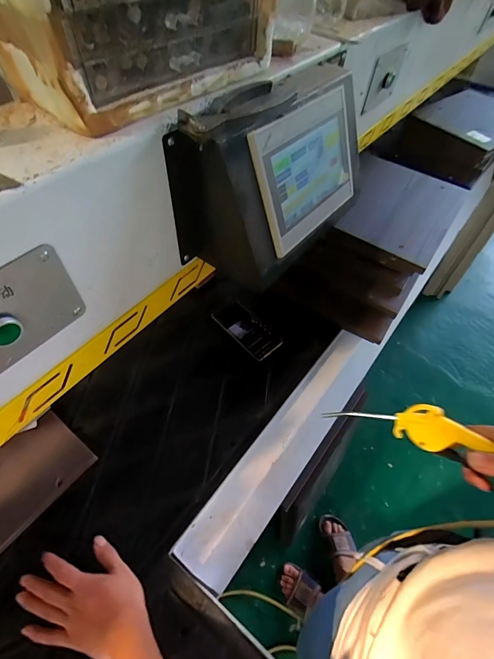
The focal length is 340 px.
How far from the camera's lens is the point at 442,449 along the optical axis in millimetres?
400

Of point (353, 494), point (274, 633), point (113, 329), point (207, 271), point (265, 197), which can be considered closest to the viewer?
point (265, 197)

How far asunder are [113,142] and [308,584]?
137.9 centimetres

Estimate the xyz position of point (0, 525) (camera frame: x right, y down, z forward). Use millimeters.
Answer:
(-373, 295, 507)

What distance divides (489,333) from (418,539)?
1873 mm

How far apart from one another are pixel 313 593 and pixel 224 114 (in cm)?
138.2

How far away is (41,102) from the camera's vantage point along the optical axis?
0.320 m

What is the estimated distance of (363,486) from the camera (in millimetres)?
1373

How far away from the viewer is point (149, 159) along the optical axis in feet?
1.113

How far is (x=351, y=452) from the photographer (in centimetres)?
139.6

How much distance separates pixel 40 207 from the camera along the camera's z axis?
278 millimetres

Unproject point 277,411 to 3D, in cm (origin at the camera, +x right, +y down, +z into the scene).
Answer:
(6.2, 16.6, 68.0)

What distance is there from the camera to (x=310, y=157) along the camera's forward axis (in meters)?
0.437

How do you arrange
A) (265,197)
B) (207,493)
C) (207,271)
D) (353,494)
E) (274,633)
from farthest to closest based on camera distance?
(353,494)
(274,633)
(207,493)
(207,271)
(265,197)

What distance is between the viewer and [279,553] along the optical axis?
4.106 feet

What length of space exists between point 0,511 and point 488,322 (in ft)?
7.613

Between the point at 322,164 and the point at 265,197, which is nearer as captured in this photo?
the point at 265,197

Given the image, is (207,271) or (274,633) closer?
(207,271)

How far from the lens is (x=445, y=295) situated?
205.9 cm

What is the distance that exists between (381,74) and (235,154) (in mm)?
546

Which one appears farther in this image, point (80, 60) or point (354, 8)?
point (354, 8)

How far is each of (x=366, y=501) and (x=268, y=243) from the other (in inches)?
51.45

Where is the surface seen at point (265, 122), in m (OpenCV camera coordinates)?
(0.020, -0.222, 0.362)
